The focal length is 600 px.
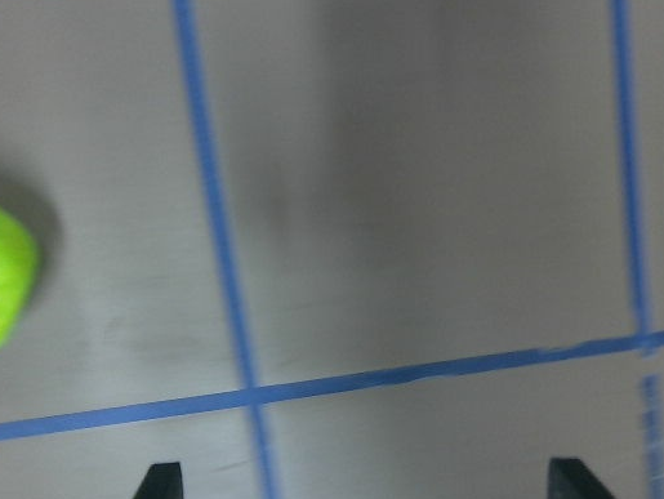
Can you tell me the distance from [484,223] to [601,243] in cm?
7.2

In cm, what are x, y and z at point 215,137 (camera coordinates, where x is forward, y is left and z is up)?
(32.4, 6.3, 6.1)

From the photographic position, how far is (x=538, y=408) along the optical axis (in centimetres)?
36.5

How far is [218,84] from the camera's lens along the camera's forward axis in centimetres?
32.0

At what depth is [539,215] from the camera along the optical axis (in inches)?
13.77

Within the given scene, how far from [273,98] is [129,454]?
219 mm

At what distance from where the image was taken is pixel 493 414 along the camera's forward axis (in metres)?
0.36

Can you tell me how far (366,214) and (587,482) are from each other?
0.731ft

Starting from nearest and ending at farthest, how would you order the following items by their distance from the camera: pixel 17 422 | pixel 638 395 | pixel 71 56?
pixel 71 56 < pixel 17 422 < pixel 638 395

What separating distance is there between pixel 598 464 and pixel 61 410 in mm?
325

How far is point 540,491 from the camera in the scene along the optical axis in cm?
37.3

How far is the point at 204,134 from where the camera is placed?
323 millimetres

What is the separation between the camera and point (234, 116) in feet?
1.06

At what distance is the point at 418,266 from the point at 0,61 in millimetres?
250

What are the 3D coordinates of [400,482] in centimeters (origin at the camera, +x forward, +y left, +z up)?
(36.2, -4.1, -14.2)

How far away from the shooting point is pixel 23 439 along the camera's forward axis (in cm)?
33.3

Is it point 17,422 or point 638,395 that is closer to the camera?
point 17,422

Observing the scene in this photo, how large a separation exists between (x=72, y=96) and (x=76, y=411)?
0.17 meters

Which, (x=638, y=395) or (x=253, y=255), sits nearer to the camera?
(x=253, y=255)

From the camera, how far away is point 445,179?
34.1 centimetres

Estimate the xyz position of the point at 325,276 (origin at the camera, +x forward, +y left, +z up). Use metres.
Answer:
(0.341, 0.004, -0.015)

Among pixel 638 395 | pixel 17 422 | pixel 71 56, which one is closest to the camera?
pixel 71 56
